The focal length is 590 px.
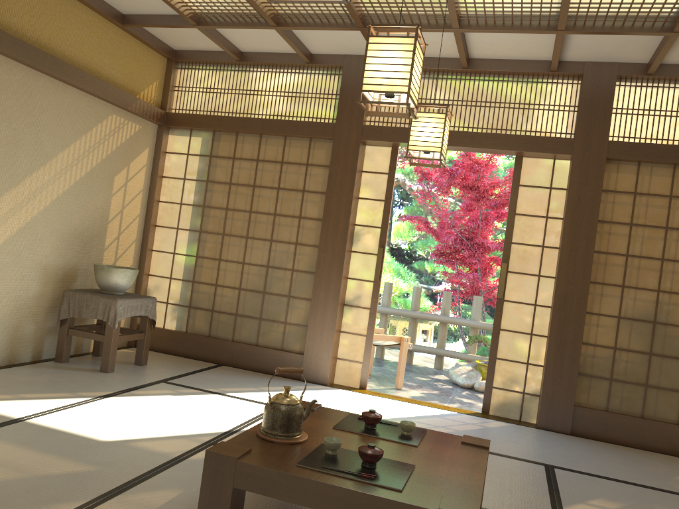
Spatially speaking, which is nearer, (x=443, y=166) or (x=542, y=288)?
(x=443, y=166)

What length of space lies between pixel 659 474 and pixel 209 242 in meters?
4.18

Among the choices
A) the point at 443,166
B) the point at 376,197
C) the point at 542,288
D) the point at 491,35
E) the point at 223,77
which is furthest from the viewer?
the point at 223,77

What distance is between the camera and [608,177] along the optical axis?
476cm

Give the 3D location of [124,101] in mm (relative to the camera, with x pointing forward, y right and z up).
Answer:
(5265, -1920, 1374)

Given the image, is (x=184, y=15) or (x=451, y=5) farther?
(x=184, y=15)

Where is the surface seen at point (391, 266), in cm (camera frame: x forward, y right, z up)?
(1135, 100, -24)

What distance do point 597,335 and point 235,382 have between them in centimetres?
298

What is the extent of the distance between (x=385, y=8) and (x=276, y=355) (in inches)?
122

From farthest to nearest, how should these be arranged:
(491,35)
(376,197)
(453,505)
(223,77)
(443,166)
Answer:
(223,77) → (376,197) → (491,35) → (443,166) → (453,505)

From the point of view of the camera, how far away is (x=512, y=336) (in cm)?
501

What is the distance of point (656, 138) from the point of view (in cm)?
467

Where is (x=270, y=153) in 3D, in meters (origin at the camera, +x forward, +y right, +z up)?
(5.62, -0.66, 0.97)

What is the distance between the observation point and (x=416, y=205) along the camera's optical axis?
1134 cm

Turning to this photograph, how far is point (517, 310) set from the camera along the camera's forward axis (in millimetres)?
5012

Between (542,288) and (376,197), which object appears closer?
(542,288)

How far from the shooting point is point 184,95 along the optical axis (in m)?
5.93

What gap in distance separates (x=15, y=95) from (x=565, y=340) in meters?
4.56

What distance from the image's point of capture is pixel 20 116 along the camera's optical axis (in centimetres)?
430

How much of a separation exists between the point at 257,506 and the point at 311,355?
2.74m

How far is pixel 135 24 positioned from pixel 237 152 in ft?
4.63

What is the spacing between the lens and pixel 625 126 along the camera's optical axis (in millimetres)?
4740

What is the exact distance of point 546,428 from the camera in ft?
15.5
